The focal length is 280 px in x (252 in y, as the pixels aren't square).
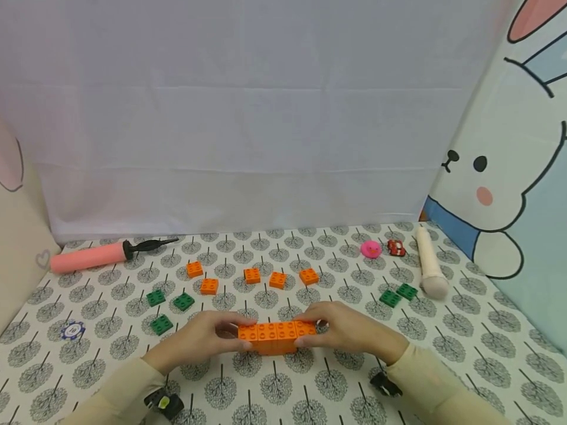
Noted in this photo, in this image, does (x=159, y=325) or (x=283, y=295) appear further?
(x=283, y=295)

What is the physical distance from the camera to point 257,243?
2.375 feet

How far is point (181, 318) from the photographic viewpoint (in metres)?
0.540

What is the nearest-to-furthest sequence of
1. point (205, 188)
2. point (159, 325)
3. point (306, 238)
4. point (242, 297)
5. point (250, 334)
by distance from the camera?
1. point (250, 334)
2. point (159, 325)
3. point (242, 297)
4. point (205, 188)
5. point (306, 238)

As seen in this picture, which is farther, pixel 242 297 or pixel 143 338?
pixel 242 297

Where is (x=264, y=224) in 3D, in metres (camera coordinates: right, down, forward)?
(-0.054, 0.034, 0.763)

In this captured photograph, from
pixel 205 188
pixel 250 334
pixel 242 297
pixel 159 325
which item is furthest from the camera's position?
pixel 205 188

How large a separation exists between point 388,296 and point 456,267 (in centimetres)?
20.2

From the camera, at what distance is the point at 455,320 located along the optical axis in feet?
1.873

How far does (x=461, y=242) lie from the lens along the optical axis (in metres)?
0.731

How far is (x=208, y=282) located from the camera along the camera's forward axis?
0.589 meters

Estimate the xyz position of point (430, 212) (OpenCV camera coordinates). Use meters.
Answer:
(0.404, 0.001, 0.826)

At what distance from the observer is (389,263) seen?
0.686 m

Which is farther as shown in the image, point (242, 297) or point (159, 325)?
point (242, 297)

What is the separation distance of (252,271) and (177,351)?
0.261m

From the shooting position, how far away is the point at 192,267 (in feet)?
2.058

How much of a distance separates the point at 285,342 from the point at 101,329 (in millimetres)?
351

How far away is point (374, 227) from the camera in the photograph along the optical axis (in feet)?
2.611

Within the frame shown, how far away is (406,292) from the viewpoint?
2.009 ft

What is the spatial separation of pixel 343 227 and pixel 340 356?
375 millimetres

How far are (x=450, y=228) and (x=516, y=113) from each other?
31.5 centimetres

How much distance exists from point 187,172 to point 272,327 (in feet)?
1.342

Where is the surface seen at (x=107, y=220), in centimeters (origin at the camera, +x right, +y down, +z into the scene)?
(-44.8, 2.3, 67.6)
